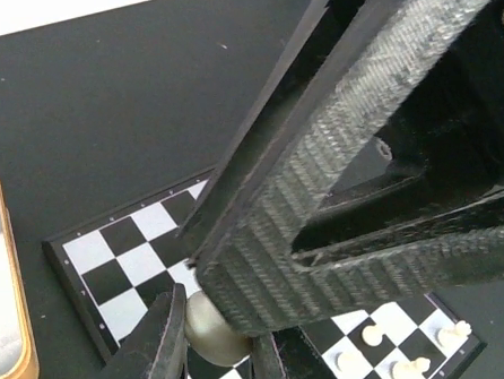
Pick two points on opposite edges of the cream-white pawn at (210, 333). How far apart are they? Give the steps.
True size ≈ 1.4 cm
Opposite edges: (185, 308), (239, 361)
Size in the image = √((239 - 185)² + (361 - 308)²) = 76 px
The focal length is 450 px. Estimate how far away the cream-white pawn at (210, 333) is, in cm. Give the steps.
Distance from the camera = focal length × true size / size in the image = 450 × 1.4 / 76 = 8.3 cm
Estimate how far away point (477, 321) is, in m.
0.413
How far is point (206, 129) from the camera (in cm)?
51.9
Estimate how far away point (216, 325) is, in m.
0.080
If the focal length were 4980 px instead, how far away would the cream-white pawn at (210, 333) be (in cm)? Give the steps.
Distance from the camera = focal length × true size / size in the image = 4980 × 1.4 / 76 = 91.7 cm
